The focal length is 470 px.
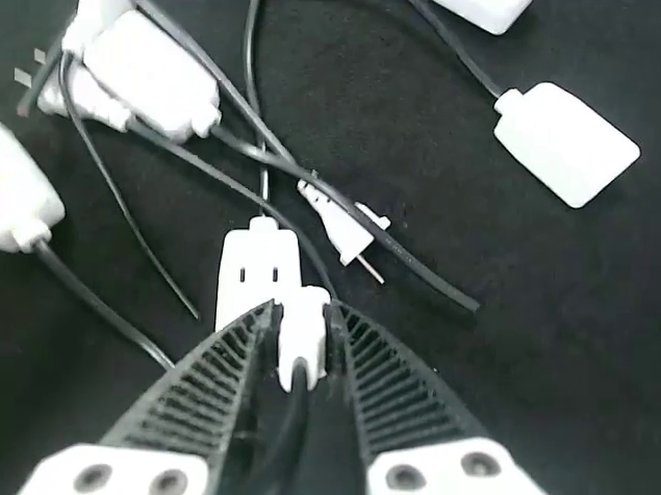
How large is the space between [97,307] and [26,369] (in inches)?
1.44

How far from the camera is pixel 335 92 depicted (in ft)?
0.664

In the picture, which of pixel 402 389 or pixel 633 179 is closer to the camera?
pixel 402 389

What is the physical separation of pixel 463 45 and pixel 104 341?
19.6 centimetres

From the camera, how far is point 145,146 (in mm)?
200

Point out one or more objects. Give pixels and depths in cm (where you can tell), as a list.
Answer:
- white socket (253,269)
- white plug (302,332): 12.1 cm
- loose plug (341,229): 18.7 cm

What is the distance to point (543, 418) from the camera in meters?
0.179

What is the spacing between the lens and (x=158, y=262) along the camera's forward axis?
188 millimetres

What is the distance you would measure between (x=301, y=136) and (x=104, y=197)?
85mm

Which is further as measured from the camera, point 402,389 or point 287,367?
point 287,367

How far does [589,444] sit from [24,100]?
0.264m

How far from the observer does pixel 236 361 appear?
0.340ft

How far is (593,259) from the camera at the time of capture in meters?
0.193

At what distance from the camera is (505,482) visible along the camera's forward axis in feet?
0.242

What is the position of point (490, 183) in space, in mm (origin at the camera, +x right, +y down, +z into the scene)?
(68, -27, 198)

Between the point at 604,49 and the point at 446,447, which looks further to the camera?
the point at 604,49

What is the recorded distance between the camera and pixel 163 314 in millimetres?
183

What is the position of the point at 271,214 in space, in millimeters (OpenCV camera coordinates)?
(-24, -13, 190)
